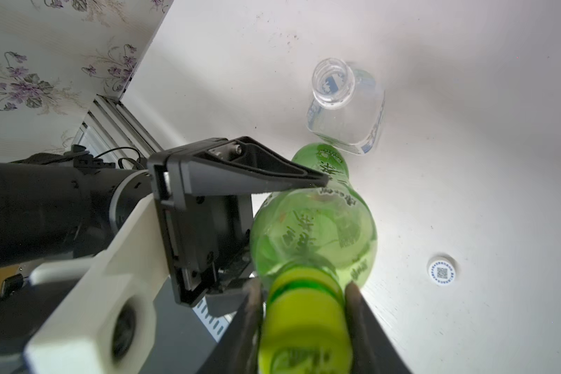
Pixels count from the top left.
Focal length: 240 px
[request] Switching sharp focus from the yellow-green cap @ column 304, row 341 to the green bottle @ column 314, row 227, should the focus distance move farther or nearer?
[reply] Farther.
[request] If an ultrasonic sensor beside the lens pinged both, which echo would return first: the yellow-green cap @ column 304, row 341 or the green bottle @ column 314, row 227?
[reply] The yellow-green cap.
